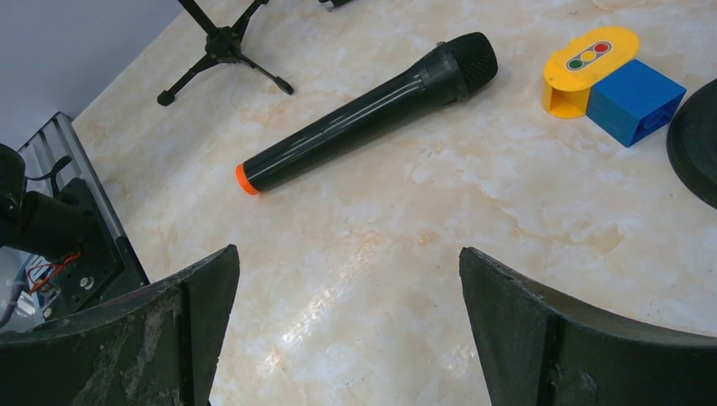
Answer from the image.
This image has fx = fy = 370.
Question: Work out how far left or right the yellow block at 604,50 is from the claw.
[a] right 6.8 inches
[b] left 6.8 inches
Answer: a

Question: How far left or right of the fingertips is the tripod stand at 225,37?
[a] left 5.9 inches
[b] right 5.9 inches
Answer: a

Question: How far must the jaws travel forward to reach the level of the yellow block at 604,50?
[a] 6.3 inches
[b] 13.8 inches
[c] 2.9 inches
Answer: a

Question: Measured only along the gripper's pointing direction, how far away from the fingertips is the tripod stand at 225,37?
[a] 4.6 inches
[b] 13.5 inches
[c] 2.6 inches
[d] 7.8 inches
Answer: b

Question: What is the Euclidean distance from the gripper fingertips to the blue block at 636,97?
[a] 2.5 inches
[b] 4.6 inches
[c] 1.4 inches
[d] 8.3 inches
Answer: d

